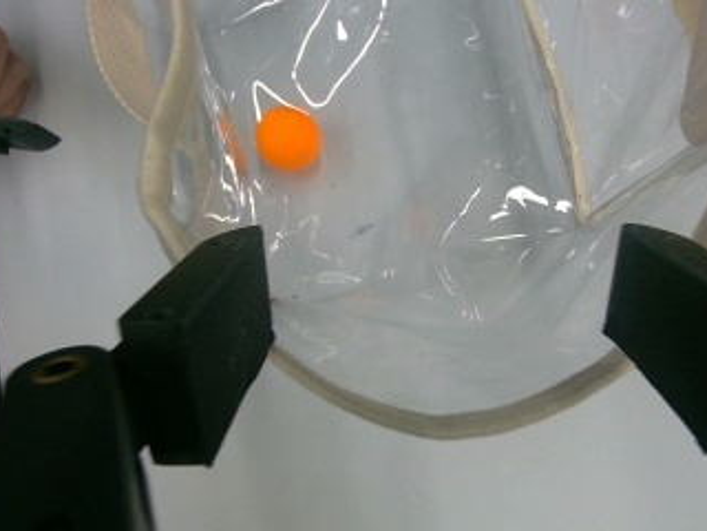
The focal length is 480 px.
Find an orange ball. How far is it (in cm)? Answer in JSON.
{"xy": [288, 129], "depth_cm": 28.9}
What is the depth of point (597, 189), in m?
0.321
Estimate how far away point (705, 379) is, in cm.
7.7
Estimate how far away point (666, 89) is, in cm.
32.8
